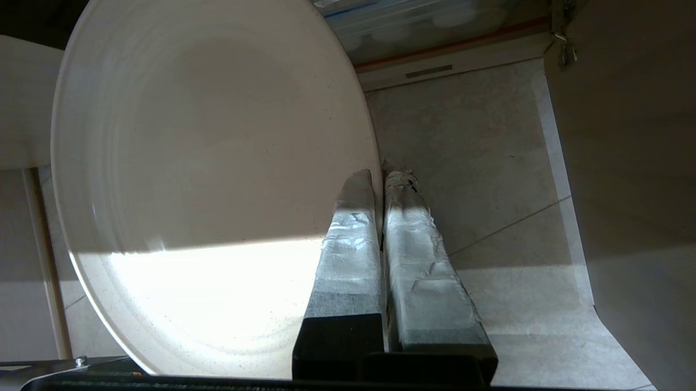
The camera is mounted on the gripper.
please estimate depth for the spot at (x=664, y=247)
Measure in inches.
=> approximately 11.5 in
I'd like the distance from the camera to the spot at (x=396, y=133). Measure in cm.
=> approximately 66.7 cm
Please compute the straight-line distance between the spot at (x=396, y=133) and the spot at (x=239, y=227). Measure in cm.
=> approximately 52.4 cm
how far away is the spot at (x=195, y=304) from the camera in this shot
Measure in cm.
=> approximately 19.1 cm
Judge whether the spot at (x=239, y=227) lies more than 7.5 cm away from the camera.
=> yes
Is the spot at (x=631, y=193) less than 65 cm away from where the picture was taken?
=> yes
